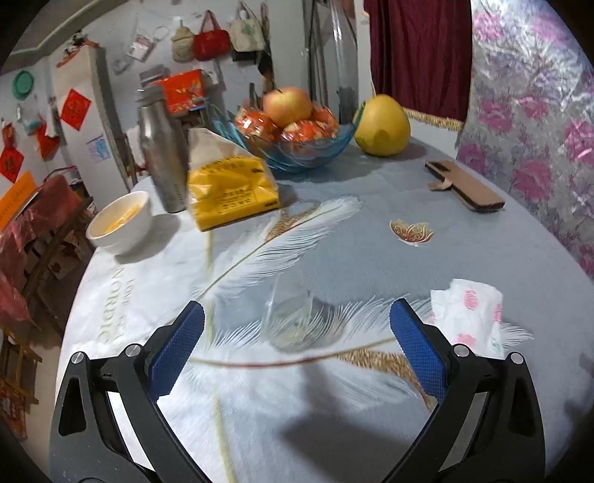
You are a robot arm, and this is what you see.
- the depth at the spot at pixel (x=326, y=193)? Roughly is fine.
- 34 cm
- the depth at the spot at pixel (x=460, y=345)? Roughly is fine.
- 7 cm
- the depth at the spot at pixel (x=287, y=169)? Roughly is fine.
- 38 cm
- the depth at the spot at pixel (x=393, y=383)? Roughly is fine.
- 14 cm
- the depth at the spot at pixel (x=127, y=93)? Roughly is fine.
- 140 cm
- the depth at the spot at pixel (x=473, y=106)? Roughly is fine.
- 42 cm
